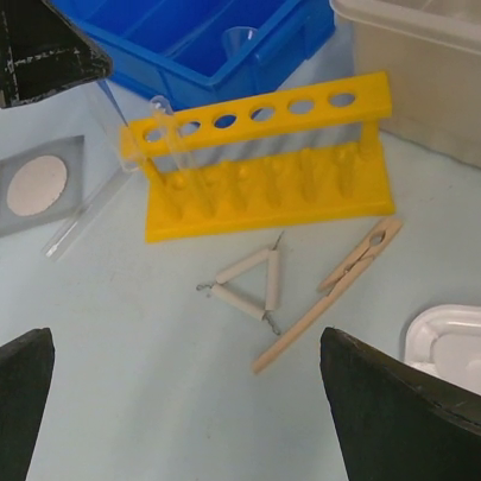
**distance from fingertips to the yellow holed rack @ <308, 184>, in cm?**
30.4cm

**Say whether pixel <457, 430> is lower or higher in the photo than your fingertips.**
lower

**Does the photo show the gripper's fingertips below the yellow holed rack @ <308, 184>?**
yes

